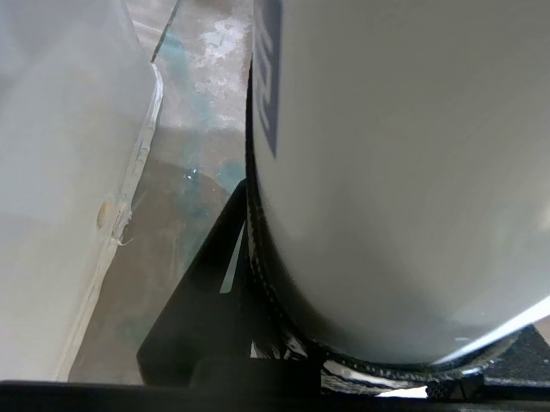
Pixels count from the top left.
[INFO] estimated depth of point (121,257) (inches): 9.5
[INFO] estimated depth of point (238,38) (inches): 12.0
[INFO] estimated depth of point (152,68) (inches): 10.8
